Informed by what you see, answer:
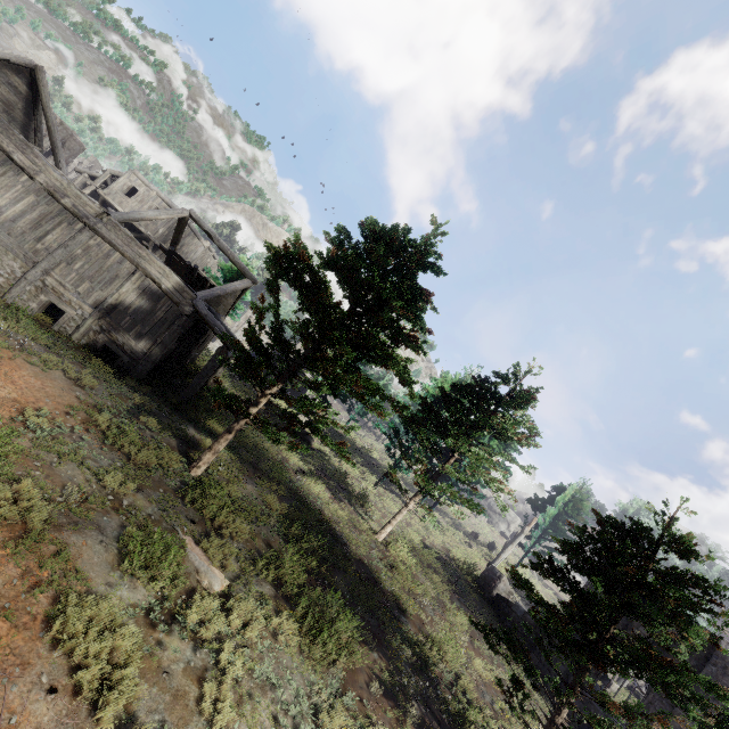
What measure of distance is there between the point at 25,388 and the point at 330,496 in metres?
13.2

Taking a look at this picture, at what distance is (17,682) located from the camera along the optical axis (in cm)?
420

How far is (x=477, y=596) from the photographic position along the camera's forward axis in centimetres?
1973

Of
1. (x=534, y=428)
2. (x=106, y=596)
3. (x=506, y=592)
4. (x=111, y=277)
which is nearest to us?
(x=106, y=596)

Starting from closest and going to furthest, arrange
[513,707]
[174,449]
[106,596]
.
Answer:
[106,596], [513,707], [174,449]

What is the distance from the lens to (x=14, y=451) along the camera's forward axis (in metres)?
7.01

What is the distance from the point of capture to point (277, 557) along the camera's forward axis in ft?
33.5

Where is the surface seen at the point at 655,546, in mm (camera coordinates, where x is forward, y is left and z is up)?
(8969, -7161, -4470)

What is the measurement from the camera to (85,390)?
1058 centimetres

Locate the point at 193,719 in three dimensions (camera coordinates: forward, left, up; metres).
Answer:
(5.31, 2.50, -5.17)

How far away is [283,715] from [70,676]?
351cm

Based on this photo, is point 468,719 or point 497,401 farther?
point 497,401

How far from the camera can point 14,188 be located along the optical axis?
44.2 ft

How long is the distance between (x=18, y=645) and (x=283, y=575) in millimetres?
5775

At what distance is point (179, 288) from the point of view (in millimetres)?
14914

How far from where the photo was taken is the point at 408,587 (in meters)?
14.9

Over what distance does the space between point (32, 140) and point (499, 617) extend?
120ft

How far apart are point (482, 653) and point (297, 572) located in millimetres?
8960

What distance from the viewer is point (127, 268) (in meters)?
14.4

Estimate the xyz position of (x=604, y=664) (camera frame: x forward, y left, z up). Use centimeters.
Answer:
(751, -494, -618)

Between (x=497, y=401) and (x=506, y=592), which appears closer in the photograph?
(x=497, y=401)

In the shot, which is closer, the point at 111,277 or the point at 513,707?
the point at 513,707

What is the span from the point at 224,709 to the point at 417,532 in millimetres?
19649
